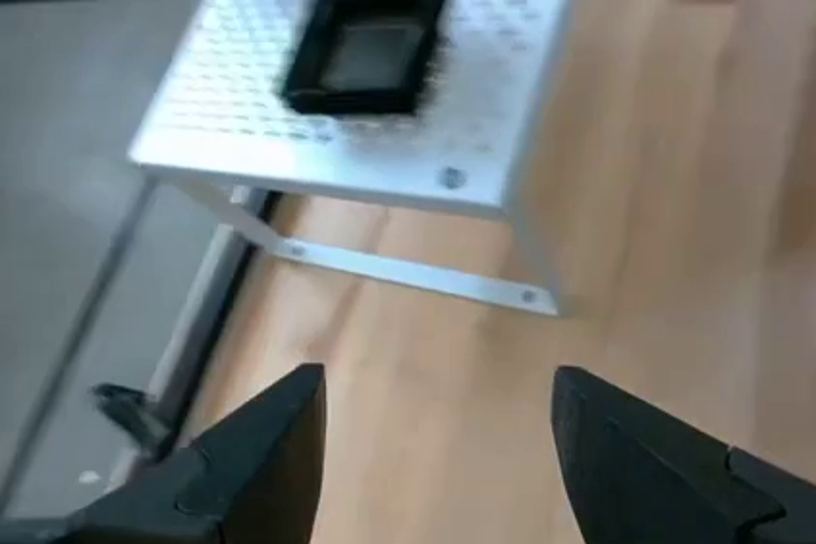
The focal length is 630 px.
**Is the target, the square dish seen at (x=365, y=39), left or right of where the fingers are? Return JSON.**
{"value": "left"}

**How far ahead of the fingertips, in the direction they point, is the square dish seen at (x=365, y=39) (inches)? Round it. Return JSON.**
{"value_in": 8}

